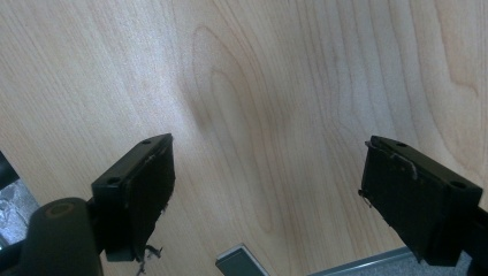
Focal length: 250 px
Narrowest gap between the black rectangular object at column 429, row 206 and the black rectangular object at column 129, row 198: 3.3 in
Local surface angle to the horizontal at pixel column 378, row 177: 86 degrees
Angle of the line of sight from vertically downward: 18 degrees
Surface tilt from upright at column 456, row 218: 85 degrees
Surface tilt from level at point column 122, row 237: 4 degrees
